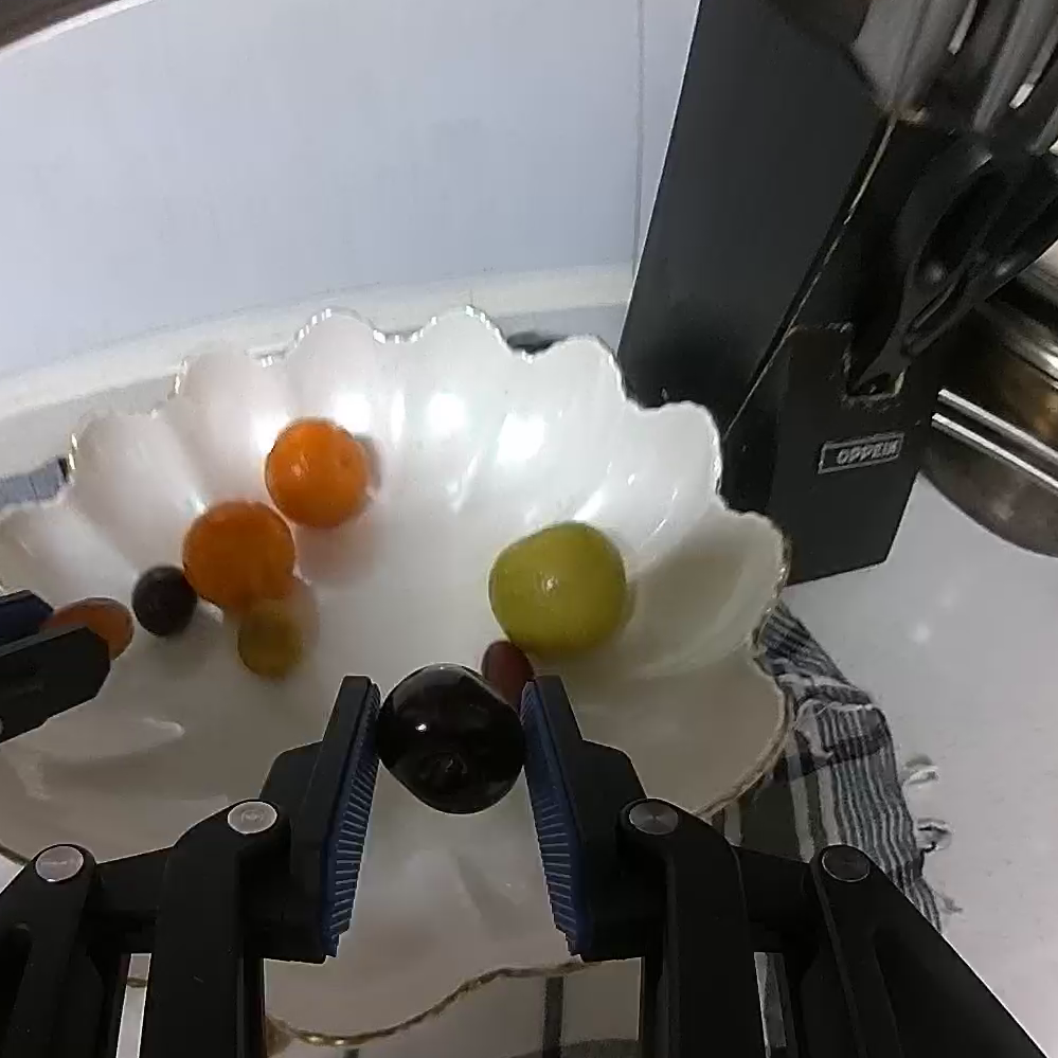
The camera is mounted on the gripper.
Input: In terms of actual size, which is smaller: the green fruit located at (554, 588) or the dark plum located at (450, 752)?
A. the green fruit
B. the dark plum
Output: B.
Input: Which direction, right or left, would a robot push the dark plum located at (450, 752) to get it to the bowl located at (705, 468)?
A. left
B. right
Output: B.
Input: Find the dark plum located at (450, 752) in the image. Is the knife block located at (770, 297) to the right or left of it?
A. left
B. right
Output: B.
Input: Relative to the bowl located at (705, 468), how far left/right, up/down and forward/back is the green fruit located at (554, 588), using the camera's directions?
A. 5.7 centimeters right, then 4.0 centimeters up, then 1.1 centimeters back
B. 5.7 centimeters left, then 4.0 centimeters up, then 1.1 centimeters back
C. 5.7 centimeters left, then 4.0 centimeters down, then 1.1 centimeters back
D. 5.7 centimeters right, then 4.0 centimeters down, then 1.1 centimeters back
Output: C.
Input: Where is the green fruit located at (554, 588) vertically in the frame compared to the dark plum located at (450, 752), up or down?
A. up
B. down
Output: A.
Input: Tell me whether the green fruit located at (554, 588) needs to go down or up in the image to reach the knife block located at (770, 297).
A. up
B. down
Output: A.
